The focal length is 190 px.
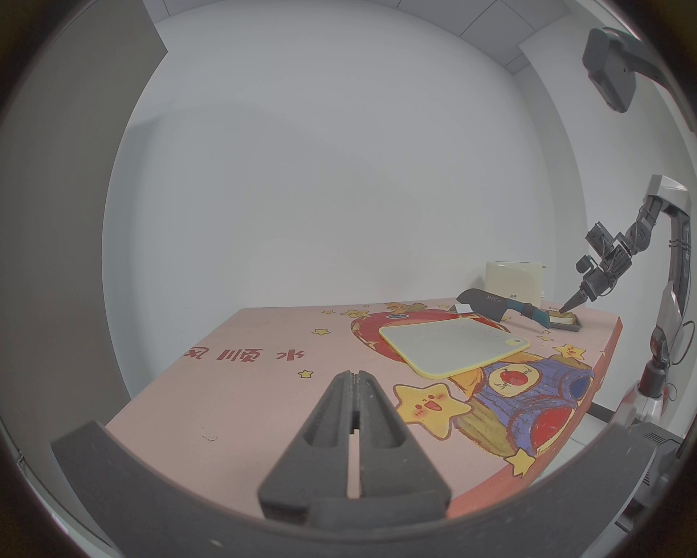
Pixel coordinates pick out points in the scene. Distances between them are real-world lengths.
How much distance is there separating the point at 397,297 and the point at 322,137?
664mm

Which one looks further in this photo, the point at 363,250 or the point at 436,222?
the point at 436,222

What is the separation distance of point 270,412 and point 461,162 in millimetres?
1078

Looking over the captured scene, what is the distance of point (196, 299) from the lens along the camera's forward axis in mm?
531

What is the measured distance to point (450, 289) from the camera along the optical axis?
2.500ft

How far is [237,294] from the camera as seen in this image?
1.866 ft

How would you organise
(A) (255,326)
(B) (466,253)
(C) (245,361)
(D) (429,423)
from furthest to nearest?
1. (B) (466,253)
2. (A) (255,326)
3. (C) (245,361)
4. (D) (429,423)

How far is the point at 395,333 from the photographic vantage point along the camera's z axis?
379mm

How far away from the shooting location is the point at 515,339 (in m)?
0.292

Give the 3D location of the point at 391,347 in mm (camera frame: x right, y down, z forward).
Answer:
(68, 118, 319)

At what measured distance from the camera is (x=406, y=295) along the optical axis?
2.338 feet

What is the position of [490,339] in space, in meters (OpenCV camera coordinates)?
(0.271, 0.116, 0.310)

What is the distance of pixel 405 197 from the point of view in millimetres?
680

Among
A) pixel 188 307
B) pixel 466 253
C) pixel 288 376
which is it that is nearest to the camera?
pixel 288 376

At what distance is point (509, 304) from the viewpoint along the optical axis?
0.390m

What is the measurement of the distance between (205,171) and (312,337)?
68.1 centimetres

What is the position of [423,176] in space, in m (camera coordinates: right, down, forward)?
(0.293, -0.430, 0.690)

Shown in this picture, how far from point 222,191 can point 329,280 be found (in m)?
0.488

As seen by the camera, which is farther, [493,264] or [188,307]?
[493,264]

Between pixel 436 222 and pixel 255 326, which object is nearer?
pixel 255 326

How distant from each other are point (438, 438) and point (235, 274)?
2.150 ft

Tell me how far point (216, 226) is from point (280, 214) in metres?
0.225

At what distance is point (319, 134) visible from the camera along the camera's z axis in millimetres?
584
